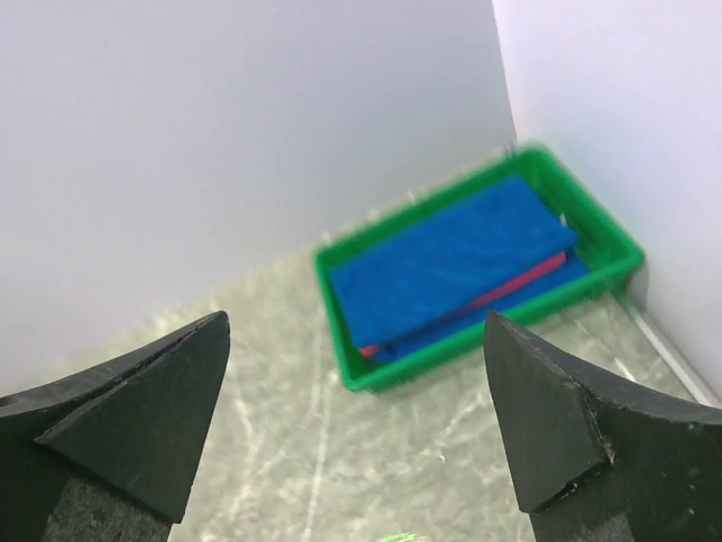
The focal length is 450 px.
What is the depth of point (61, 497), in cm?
7.1
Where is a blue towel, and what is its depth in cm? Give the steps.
Location: (465, 251)
Endpoints: (344, 315), (545, 207)
Apparent size = √((545 - 344)² + (315 - 207)²) = 228 px
True size ≈ 30.7 cm
Depth = focal length · true size / apparent size = 450 · 30.7 / 228 = 60.6 cm
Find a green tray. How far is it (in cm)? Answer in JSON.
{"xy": [610, 253], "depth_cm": 52.9}
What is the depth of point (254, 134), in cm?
62.9
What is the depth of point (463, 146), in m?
0.726
